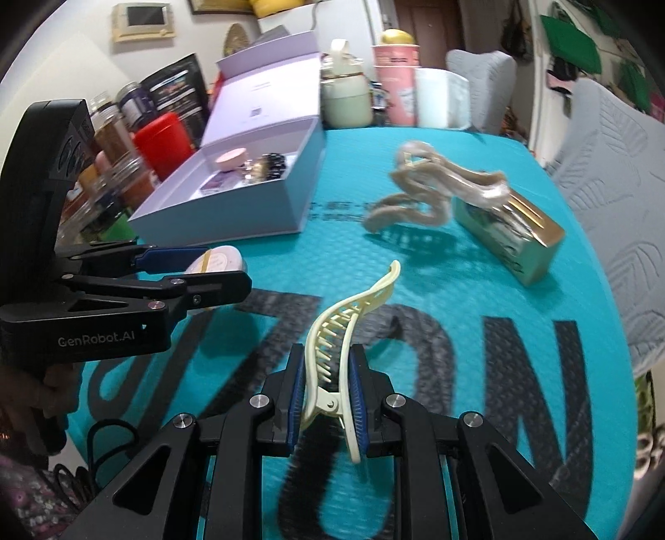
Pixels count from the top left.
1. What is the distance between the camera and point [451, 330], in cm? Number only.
14.9
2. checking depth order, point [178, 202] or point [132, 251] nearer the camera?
point [132, 251]
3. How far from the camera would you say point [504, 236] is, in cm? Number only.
15.7
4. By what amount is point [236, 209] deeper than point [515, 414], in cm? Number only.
12.1
